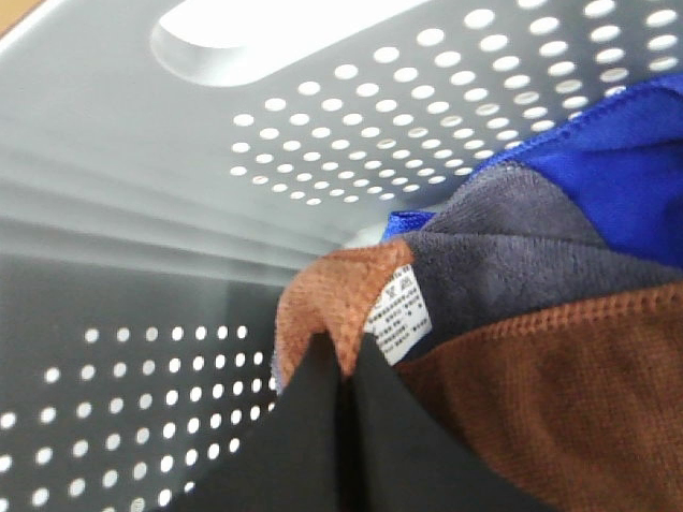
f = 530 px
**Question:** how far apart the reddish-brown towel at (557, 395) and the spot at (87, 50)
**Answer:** 12.5 centimetres

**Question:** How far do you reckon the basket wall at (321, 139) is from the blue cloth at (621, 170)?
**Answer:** 8.4 centimetres

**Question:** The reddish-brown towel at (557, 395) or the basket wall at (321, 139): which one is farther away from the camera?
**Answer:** the basket wall

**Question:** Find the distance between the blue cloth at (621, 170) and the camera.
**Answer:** 14.9 centimetres

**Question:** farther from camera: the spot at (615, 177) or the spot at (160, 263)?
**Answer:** the spot at (160, 263)

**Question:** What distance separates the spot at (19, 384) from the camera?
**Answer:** 13.9 centimetres

